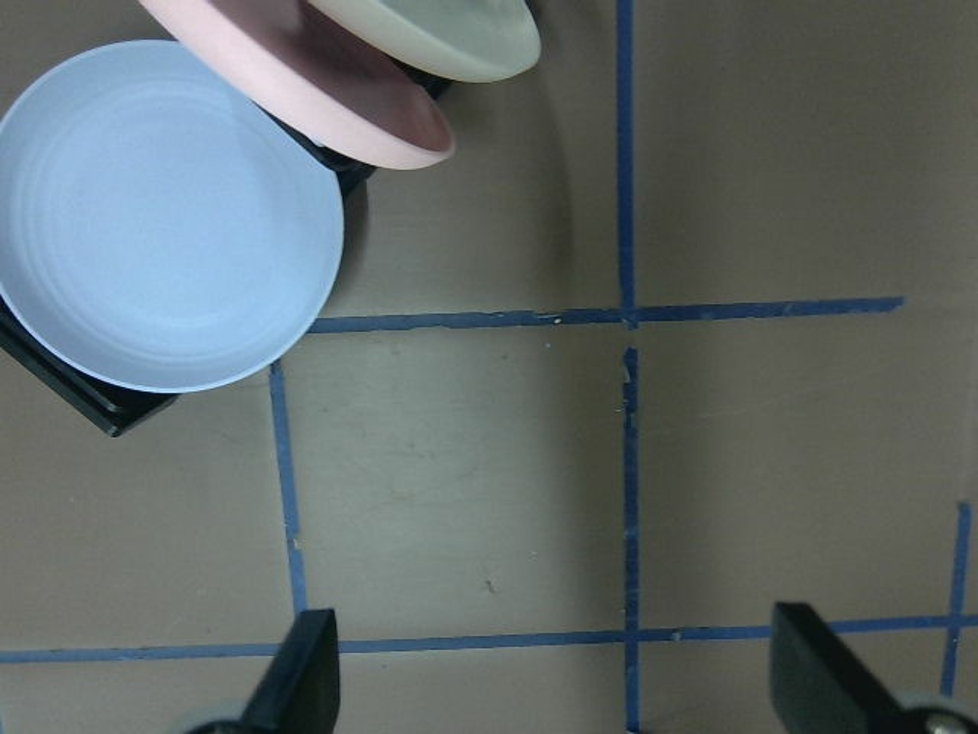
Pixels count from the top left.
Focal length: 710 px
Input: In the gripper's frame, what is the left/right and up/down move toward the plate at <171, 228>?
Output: 21.4 cm to the left and 11.3 cm up.
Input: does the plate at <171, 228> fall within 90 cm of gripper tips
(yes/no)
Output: Yes.
